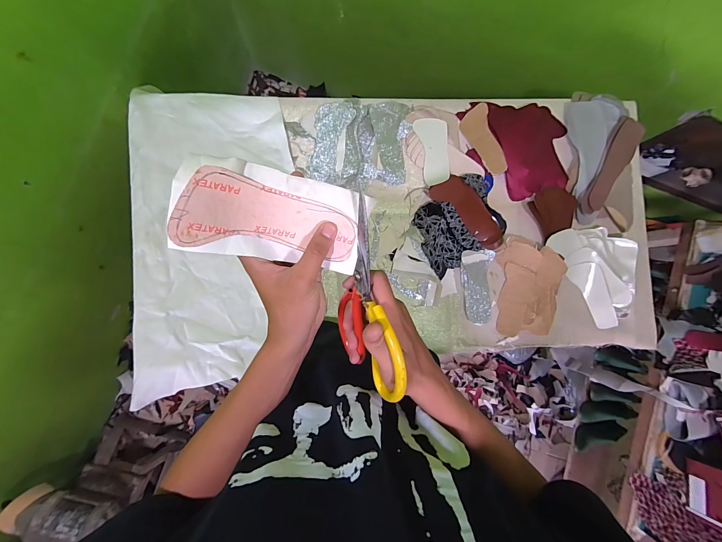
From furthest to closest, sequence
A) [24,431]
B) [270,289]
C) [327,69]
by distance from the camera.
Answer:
[327,69]
[24,431]
[270,289]

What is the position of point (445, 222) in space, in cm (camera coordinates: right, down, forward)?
(19.3, -11.2, 70.6)

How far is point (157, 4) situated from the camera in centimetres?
81.9

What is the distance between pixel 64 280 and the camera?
0.849m

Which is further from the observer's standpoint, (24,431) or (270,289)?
(24,431)

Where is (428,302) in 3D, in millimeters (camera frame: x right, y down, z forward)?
(158, 72, 716)

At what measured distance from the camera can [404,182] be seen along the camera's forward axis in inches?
28.34

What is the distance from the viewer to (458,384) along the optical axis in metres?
1.457

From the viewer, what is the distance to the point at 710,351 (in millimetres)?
832

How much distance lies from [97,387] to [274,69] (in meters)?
1.528

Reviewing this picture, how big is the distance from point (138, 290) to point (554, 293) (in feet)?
3.029

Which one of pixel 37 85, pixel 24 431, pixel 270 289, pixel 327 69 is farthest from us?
pixel 327 69

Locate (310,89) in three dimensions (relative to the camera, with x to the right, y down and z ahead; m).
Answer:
(-0.238, -0.857, 1.458)

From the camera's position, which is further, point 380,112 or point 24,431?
point 24,431

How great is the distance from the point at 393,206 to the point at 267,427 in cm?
53.6

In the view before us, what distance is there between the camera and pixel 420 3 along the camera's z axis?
0.964 meters

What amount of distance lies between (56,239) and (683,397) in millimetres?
1719

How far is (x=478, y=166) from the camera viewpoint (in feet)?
2.378

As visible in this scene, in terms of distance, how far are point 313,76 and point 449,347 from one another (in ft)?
4.352

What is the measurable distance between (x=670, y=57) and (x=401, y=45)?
2.549 ft

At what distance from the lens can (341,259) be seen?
30.0 centimetres

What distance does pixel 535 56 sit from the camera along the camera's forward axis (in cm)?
102.5

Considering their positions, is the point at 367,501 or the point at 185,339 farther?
the point at 185,339
